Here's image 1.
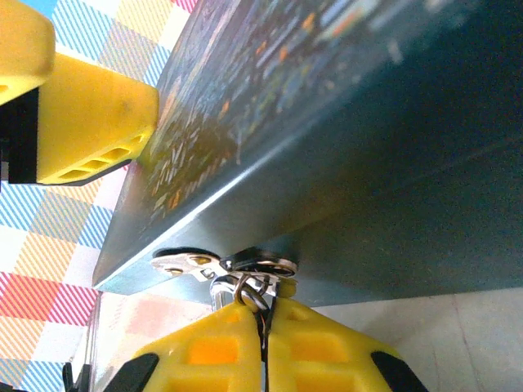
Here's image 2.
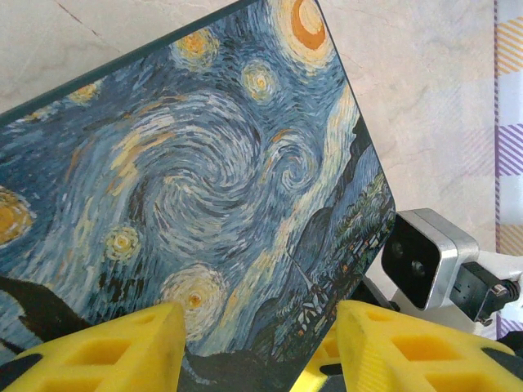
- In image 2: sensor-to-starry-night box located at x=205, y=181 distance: 96 millimeters
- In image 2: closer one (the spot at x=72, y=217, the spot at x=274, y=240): the spot at x=72, y=217
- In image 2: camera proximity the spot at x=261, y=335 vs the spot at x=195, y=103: the spot at x=195, y=103
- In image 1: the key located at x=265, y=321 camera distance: 80 millimeters
